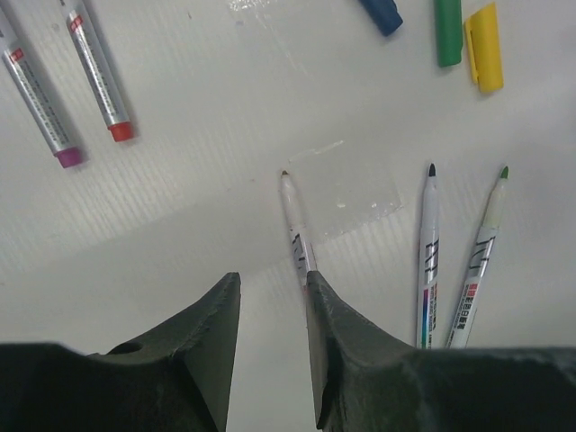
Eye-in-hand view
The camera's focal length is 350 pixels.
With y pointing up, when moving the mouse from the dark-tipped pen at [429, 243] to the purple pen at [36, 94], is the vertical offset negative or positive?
positive
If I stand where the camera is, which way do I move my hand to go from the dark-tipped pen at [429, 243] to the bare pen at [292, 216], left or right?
left
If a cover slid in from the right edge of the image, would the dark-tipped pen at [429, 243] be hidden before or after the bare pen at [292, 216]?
before
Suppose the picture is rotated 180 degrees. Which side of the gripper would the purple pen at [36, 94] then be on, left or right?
right
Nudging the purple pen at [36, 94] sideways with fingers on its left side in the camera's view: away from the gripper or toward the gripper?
toward the gripper
